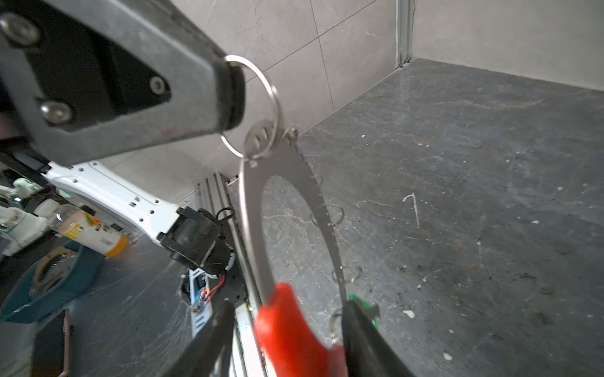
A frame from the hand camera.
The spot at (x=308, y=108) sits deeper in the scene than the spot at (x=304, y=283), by 0.333 m.
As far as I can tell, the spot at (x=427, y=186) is 0.391 m from the camera.
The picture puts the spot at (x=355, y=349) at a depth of 0.077 m.
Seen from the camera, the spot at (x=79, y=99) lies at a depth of 0.070 m.
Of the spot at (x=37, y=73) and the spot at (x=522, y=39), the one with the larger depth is the spot at (x=522, y=39).
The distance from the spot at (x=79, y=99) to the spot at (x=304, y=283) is 0.360 m.
